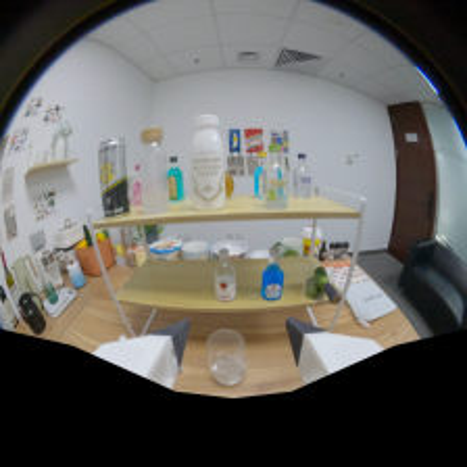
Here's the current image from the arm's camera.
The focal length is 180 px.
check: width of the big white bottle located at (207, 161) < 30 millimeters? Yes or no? no
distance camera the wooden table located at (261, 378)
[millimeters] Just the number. 288
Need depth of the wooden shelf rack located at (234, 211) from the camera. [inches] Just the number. 10.2
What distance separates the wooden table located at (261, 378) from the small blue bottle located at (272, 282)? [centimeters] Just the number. 21.9
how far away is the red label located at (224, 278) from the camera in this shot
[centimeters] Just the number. 30.5
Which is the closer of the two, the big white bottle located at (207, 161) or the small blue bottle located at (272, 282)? big white bottle
